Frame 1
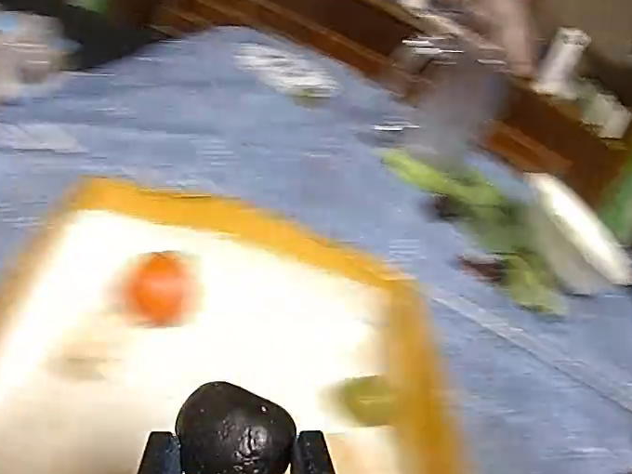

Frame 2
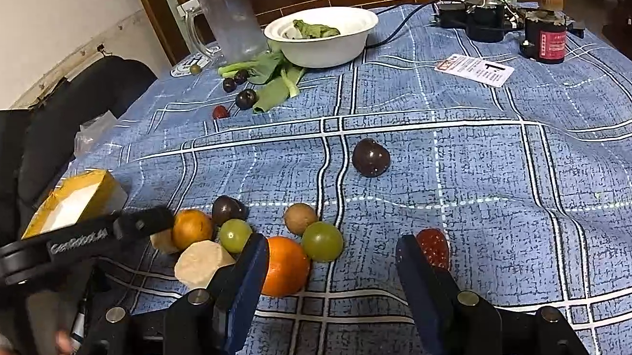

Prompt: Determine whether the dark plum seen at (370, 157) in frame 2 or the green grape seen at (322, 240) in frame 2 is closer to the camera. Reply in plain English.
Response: Should be the green grape.

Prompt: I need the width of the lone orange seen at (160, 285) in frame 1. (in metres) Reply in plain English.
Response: About 0.033 m, judging by the image.

